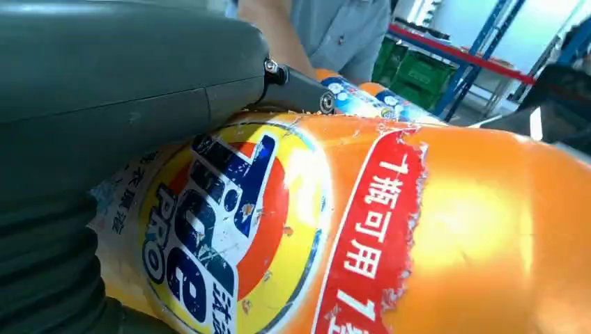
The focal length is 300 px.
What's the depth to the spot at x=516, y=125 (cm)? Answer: Close to 68.7 cm.
